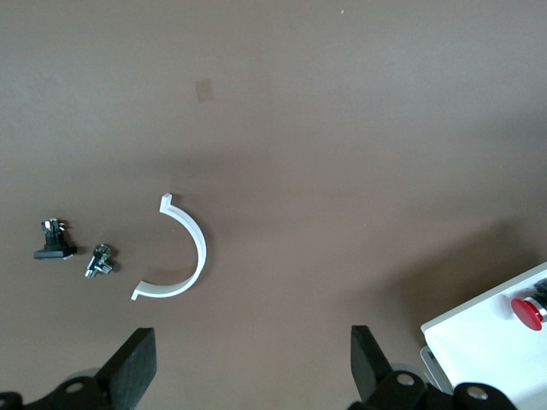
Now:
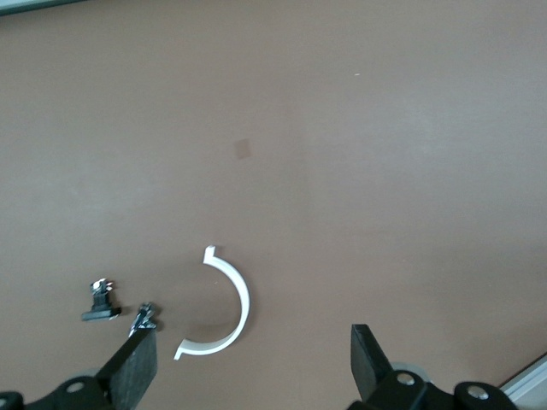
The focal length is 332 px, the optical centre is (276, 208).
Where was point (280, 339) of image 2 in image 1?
[236, 288]
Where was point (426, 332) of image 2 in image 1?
[376, 292]
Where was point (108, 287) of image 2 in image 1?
[61, 227]
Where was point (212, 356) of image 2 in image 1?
[168, 299]
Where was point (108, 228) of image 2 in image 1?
[57, 166]
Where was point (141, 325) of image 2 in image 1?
[96, 265]
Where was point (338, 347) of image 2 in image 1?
[291, 299]
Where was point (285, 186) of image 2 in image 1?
[250, 137]
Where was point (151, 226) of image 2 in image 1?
[104, 168]
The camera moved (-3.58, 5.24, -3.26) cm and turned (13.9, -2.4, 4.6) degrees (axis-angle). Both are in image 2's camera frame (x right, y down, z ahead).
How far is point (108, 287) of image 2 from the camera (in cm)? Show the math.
Same point in image 1: (61, 227)
Lens distortion: small
Without the rotation = (61, 227) rotated by (-13.9, 2.4, -4.6) degrees = (76, 326)
Disparity in y = 326 - 287 = 39 px
Pixels from centre = 326 - 208 = 118 px
Depth = (focal length × move down - pixels from centre × move ahead) / disparity = (332 × 5.24 - 118 × (-3.26)) / 39 = (1739.68 - (-384.68)) / 39 = 2124.36 / 39 = 54.5 cm
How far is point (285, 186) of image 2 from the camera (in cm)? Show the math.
Same point in image 1: (250, 137)
Lens distortion: small
Without the rotation = (250, 137) rotated by (-13.9, 2.4, -4.6) degrees = (262, 220)
Disparity in y = 220 - 186 = 34 px
Pixels from centre = 220 - 208 = 12 px
Depth = (focal length × move down - pixels from centre × move ahead) / disparity = (332 × 5.24 - 12 × (-3.26)) / 34 = (1739.68 - (-39.12)) / 34 = 1778.8 / 34 = 52.3 cm
